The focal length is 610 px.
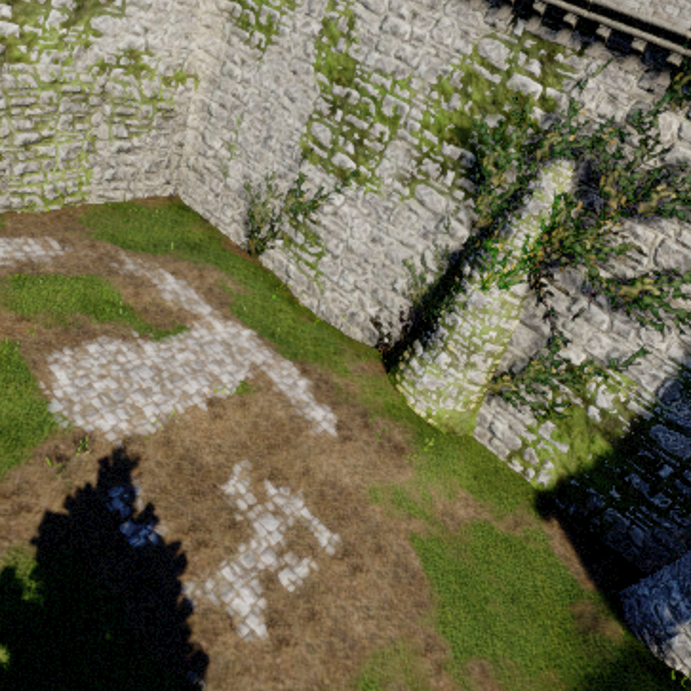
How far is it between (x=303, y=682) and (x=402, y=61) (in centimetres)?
1758

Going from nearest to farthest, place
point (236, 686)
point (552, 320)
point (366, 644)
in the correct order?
point (236, 686), point (366, 644), point (552, 320)

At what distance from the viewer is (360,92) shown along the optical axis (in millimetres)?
20603

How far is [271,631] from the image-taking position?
14.1 m

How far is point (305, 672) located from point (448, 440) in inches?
358

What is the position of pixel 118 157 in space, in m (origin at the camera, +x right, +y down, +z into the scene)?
(-9.15, -7.67, 23.63)

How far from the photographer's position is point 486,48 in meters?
17.7

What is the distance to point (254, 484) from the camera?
55.4 feet

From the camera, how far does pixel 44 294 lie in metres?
18.5

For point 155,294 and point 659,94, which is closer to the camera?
point 659,94

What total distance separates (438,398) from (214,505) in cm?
835

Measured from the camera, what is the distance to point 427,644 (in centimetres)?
1559

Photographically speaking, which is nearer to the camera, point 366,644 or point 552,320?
point 366,644

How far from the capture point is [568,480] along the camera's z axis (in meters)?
20.2

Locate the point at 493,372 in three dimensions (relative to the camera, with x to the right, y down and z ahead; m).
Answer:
(4.91, 0.74, 20.58)

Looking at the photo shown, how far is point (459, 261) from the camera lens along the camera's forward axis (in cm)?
2000

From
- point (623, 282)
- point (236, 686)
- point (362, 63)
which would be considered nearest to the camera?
point (236, 686)

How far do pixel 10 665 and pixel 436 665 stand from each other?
29.5ft

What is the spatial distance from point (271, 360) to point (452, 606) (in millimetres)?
8824

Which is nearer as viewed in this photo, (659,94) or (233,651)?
(233,651)

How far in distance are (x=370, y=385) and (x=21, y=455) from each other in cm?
1072

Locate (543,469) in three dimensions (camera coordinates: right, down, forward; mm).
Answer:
(6413, 3846, 20604)

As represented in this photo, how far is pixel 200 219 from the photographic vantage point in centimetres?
2637
